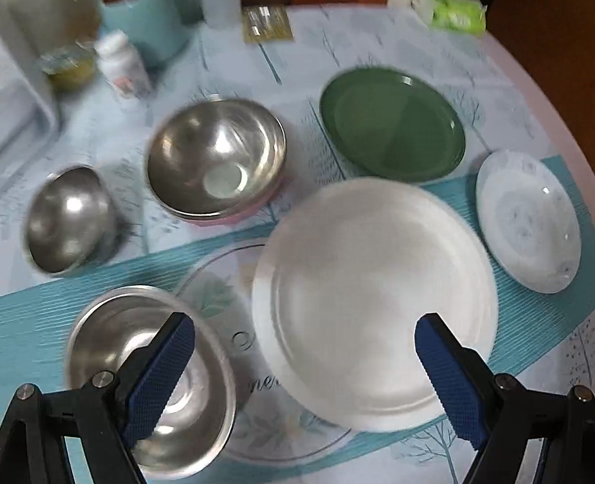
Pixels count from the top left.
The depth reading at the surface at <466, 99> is 37.0 cm.
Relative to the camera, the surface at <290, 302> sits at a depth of 26.9 cm.
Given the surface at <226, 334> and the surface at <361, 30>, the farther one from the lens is the surface at <361, 30>.
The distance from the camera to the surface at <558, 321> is 26.5 cm.
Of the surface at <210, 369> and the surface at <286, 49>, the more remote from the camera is the surface at <286, 49>.
